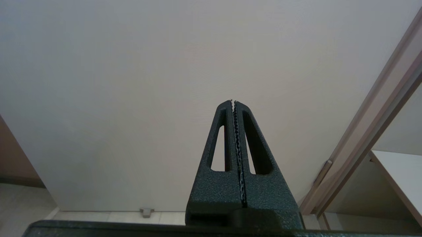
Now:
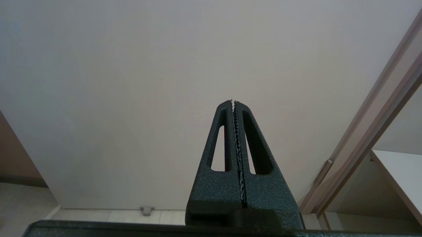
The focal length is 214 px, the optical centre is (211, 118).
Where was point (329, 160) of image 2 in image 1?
[328, 160]
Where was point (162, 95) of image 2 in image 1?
[161, 96]
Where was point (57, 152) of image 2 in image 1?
[56, 154]
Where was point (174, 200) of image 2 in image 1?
[174, 201]
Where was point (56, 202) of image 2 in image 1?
[54, 203]
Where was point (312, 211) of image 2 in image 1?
[311, 211]
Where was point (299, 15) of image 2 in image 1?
[298, 16]
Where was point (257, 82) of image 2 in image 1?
[256, 83]
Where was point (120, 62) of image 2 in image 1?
[118, 63]
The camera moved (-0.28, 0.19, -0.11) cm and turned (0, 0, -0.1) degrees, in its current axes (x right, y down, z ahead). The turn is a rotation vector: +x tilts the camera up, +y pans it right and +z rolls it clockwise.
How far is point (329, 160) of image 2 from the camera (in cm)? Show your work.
In image 1: (328, 160)
Lens distortion: small
With the camera's turn undone = (328, 160) rotated by (0, 0, 0.1) degrees = (328, 160)
Disparity in x = 328 − 329 = -1 px, too small to triangulate
Depth ≈ 65.2 cm
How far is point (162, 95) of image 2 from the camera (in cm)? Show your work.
In image 1: (161, 96)
Lens distortion: small
With the camera's turn undone = (161, 96) rotated by (0, 0, 0.1) degrees = (161, 96)
Disparity in x = 161 − 162 = -1 px, too small to triangulate
Depth ≈ 51.0 cm
